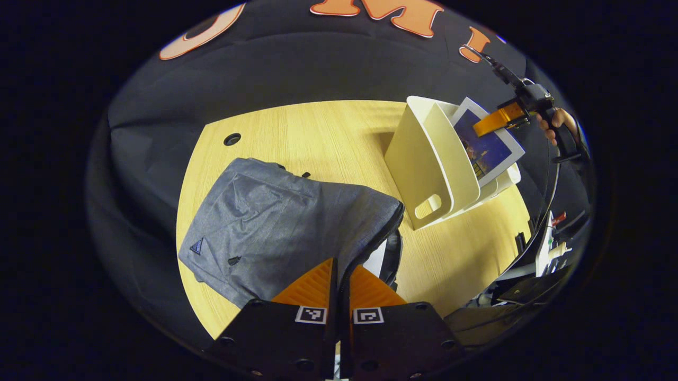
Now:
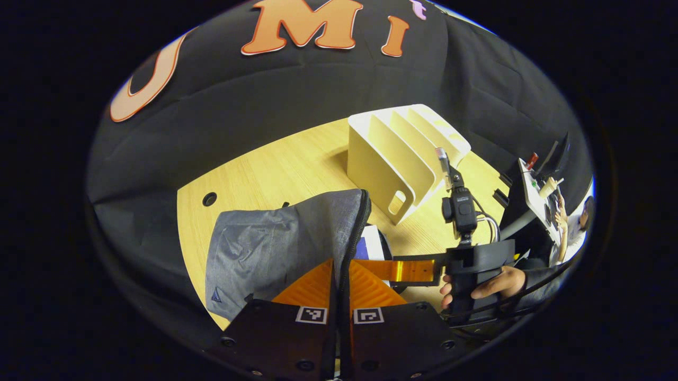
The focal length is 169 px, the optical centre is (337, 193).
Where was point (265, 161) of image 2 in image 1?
[303, 118]
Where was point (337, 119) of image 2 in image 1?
[392, 100]
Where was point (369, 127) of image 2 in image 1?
[428, 117]
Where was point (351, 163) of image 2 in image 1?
[394, 147]
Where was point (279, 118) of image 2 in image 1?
[334, 79]
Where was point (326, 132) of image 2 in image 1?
[377, 108]
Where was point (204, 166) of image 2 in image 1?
[237, 108]
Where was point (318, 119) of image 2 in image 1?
[374, 93]
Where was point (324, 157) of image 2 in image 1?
[366, 132]
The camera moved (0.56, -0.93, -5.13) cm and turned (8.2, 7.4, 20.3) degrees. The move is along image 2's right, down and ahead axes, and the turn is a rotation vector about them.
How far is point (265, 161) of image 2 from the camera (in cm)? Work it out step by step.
Same point in image 1: (303, 118)
Lens distortion: too large to triangulate
Estimated depth ≈ 51.5 cm
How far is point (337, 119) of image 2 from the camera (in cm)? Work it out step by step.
Same point in image 1: (392, 100)
Lens distortion: too large to triangulate
Estimated depth ≈ 67.0 cm
